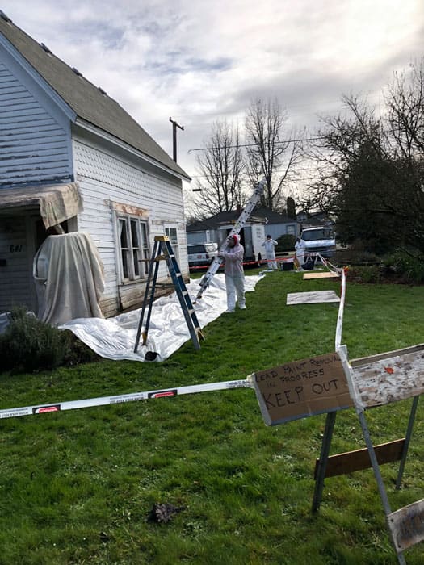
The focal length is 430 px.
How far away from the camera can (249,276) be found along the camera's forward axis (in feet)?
62.8

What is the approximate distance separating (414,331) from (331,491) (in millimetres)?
5248

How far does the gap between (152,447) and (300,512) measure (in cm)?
150

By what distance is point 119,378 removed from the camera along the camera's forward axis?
5789 mm

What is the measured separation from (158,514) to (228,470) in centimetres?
71

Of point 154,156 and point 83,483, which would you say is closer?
point 83,483

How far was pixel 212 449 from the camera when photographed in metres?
3.67

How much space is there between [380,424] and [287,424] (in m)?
0.85

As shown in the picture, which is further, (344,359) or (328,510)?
(328,510)

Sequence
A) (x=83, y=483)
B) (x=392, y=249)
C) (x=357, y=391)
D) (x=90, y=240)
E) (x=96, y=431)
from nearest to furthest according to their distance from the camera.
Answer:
1. (x=357, y=391)
2. (x=83, y=483)
3. (x=96, y=431)
4. (x=90, y=240)
5. (x=392, y=249)

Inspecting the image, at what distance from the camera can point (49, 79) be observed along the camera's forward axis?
895cm

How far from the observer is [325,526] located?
262 centimetres

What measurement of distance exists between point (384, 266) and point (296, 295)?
19.6 ft

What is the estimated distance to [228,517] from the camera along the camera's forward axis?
2762 mm

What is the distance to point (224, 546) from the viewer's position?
2506mm

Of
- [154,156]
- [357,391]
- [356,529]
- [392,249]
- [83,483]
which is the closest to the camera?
[357,391]

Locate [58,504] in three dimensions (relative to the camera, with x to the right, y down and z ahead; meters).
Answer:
(-1.07, 1.55, 2.99)

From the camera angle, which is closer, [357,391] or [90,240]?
[357,391]

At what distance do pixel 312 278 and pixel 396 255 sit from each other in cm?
399

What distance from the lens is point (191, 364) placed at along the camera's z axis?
6332 millimetres

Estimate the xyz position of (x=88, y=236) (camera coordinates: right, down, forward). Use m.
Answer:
(-2.46, -0.93, 8.55)

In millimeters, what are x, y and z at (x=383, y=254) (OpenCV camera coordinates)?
(9228, -1502, 23125)

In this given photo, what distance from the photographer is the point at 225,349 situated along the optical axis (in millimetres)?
7020
